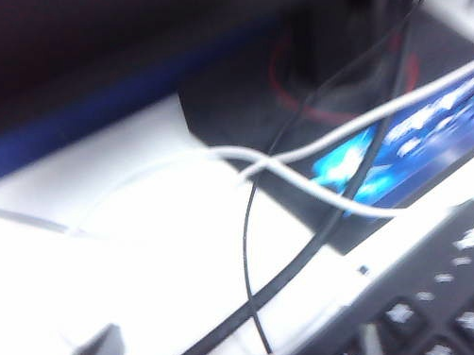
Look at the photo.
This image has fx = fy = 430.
Q: how far are the fingertips from the keyboard at (x=446, y=309)? Answer: approximately 0.167 m
